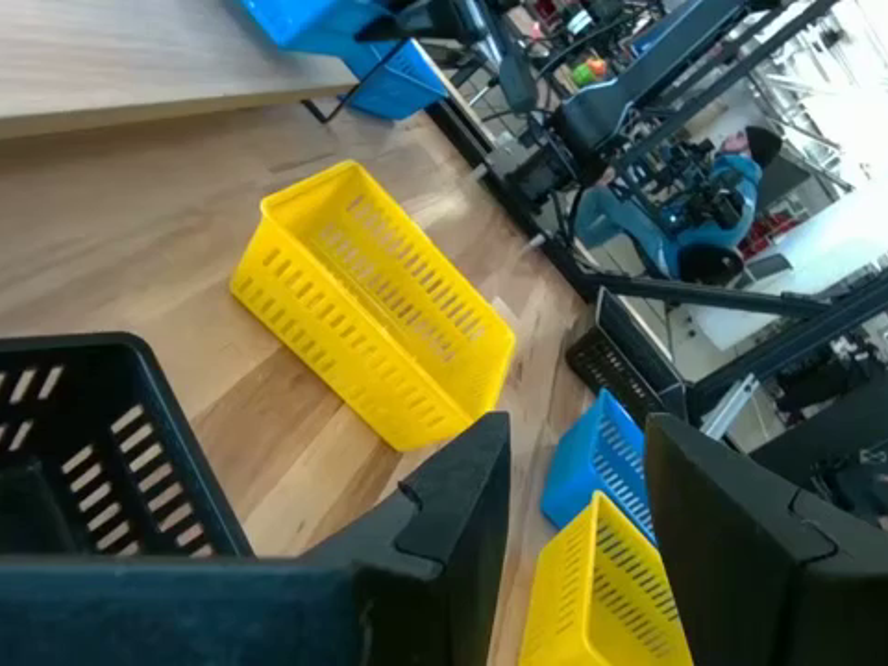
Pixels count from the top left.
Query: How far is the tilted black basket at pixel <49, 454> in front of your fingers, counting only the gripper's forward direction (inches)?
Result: Estimated 3 inches.
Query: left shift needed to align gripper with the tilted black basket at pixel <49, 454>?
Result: yes
